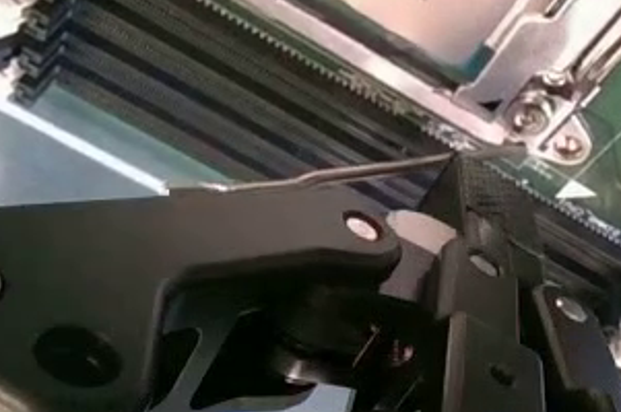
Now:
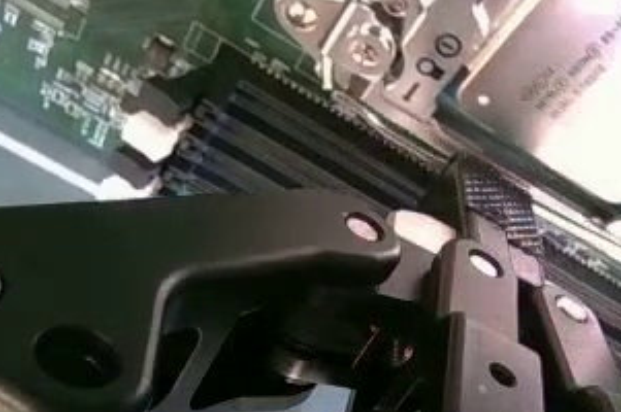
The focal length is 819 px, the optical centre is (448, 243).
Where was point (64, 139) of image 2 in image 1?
out of view
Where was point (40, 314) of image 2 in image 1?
on the gripper
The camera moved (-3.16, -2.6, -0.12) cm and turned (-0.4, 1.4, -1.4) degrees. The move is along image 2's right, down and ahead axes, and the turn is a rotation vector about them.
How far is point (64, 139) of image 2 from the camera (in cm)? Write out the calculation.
Match in image 1: out of view, so can't triangulate
Estimated depth ≈ 17.5 cm
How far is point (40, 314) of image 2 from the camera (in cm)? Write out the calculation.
Match in image 1: it moves with the camera, so can't triangulate
Estimated depth ≈ 7.1 cm
